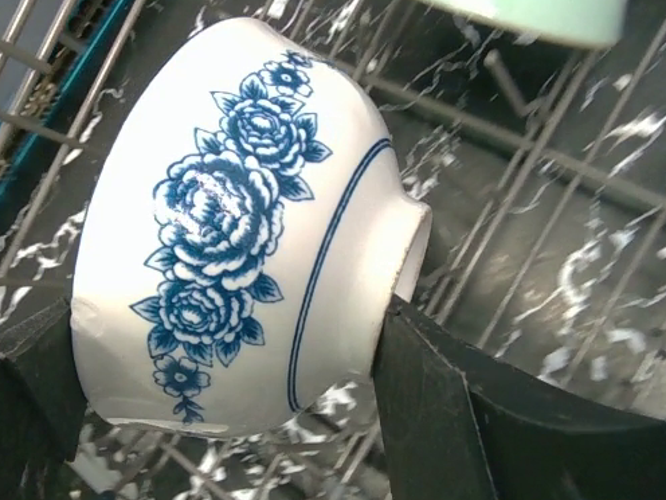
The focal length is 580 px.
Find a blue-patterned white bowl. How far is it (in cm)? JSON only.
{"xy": [255, 235], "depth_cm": 11.6}
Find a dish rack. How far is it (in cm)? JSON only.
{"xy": [267, 488], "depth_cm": 35.0}
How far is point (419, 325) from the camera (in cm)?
11.6
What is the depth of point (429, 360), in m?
0.10
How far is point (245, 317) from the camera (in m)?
0.12
